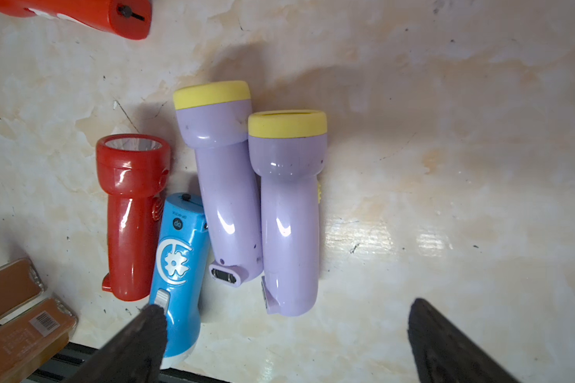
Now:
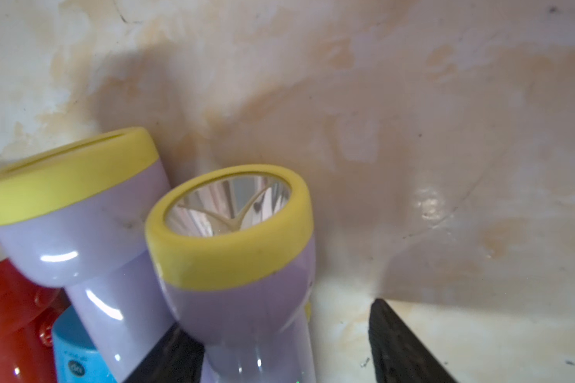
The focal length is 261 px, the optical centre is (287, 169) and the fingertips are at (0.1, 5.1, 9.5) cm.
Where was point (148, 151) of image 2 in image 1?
[247, 92]
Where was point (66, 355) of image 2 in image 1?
[173, 214]
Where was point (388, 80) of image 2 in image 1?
[375, 69]
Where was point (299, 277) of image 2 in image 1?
[318, 147]
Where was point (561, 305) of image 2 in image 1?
[467, 204]
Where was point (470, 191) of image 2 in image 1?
[416, 132]
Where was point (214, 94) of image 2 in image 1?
[283, 70]
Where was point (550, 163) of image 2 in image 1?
[456, 118]
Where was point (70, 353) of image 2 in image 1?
[176, 213]
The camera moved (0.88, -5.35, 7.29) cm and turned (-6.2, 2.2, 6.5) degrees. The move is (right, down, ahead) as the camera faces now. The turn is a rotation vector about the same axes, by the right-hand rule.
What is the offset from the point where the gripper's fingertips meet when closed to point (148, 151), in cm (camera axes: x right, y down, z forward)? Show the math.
In image 1: (247, 92)
Lens distortion: small, but non-square pixels can throw off triangulation
Depth ≈ 8.4 cm
Right of the camera = (x - centre x) × depth / focal length = (148 - 287) × 8.4 / 261 = -4.5 cm
Down from the camera = (y - centre y) × depth / focal length = (151 - 169) × 8.4 / 261 = -0.6 cm
From the fingertips = (right, down, depth) - fingertips = (-4.5, -0.6, 8.4) - (0.1, 5.1, 9.5) = (-4.6, -5.7, -1.1) cm
Between the fingers? no
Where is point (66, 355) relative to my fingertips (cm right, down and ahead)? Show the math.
In image 1: (173, 214)
Lens distortion: small
Corrected for the turn = (173, 214) rotated by (6.2, -2.2, -6.5) degrees = (167, 199)
Shift in y = 199 - 355 = -156 px
Pixels from centre = 199 - 169 = 30 px
Depth = (focal length × move down - pixels from centre × move ahead) / shift = (261 × (-5.35) - 30 × 7.29) / (-156) = (-1396.35 - 218.7) / (-156) = -1615.05 / (-156) = 10.4 cm
Right of the camera ≈ -8.8 cm
Down from the camera ≈ 7.0 cm
From the fingertips = (right, down, depth) - fingertips = (-8.8, 7.0, 10.4) - (0.1, 5.1, 9.5) = (-8.9, 1.9, 0.9) cm
Between the fingers? no
